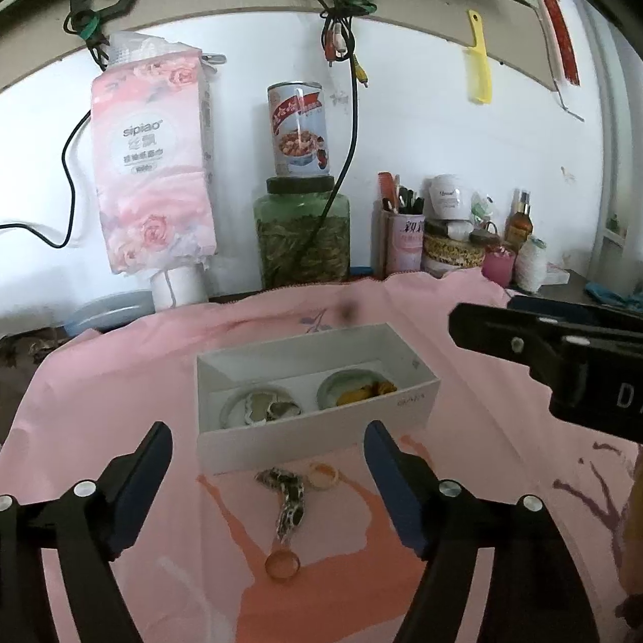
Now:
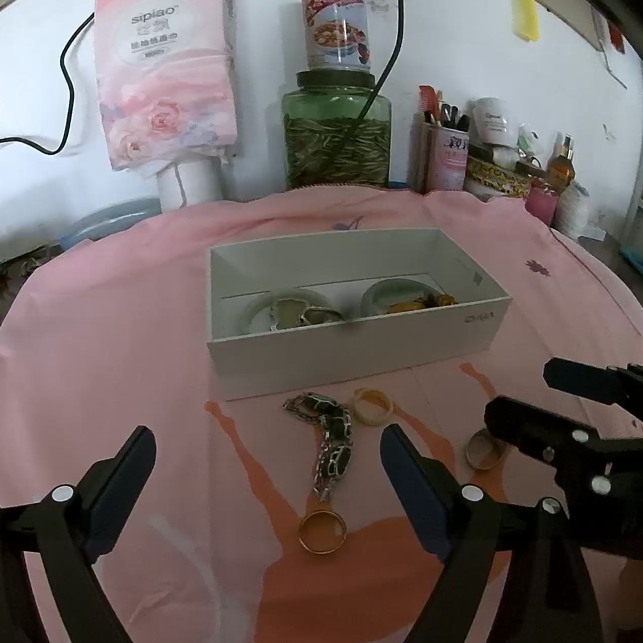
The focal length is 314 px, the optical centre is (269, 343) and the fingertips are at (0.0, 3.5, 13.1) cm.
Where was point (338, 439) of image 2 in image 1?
[294, 501]
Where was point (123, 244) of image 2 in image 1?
[125, 339]
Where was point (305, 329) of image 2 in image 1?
[269, 423]
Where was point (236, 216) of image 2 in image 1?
[219, 318]
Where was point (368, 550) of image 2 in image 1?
[317, 579]
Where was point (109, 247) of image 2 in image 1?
[113, 341]
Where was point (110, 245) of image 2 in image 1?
[113, 339]
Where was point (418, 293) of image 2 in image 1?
[366, 380]
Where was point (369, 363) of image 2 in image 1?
[319, 444]
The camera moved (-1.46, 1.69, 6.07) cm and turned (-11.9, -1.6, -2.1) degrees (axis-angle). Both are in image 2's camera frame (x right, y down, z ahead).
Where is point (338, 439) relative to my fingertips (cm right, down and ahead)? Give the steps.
Same point in image 1: (294, 501)
Lens distortion: large, but it has little effect on this depth
With the camera's turn undone = (294, 501) rotated by (11.9, 1.6, 2.1) degrees = (296, 427)
Parallax in x = 296 - 338 = -42 px
Pixels from centre = 296 - 269 = 27 px
Depth = (focal length · move right - pixels from centre · move ahead) / parallax = (314 · (-1.46) - 27 · 6.07) / (-42) = (-458.44 - 163.89) / (-42) = -622.33 / (-42) = 14.8 cm
Right of the camera ≈ 3.4 cm
Down from the camera ≈ 4.8 cm
Offset = (right, down, depth) - fingertips = (3.4, 4.8, 14.8) - (0.0, 3.5, 13.1) = (3.4, 1.3, 1.7) cm
Would closing now pinch that exact spot? maybe
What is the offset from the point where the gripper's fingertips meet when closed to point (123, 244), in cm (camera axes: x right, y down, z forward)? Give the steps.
Same point in image 1: (125, 339)
Lens distortion: too large to triangulate
Depth ≈ 27.7 cm
Right of the camera ≈ -14.5 cm
Down from the camera ≈ -9.9 cm
Offset = (right, down, depth) - fingertips = (-14.5, -9.9, 27.7) - (0.0, 3.5, 13.1) = (-14.5, -13.4, 14.6) cm
Would closing now pinch that exact spot? no
